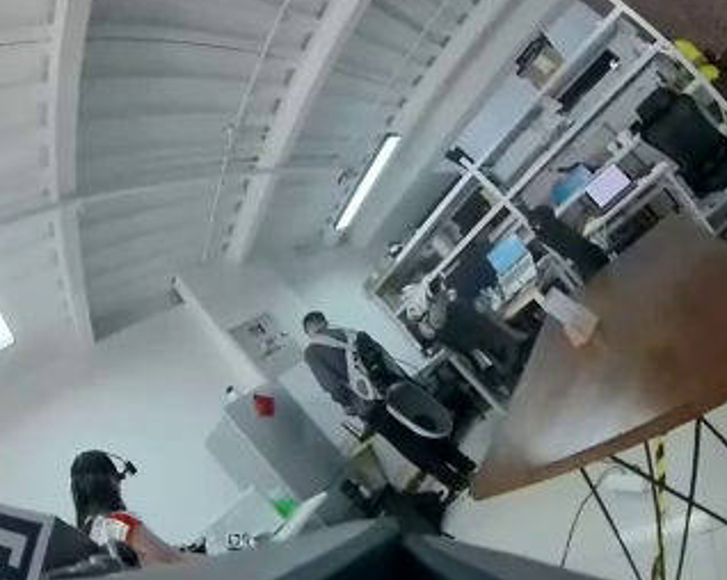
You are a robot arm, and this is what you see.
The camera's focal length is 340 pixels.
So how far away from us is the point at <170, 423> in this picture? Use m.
2.369
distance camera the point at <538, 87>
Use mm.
2782
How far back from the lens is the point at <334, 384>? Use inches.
86.3
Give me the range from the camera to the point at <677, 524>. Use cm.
68.2
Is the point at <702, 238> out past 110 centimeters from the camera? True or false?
False
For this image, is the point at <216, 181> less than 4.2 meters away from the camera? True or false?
True
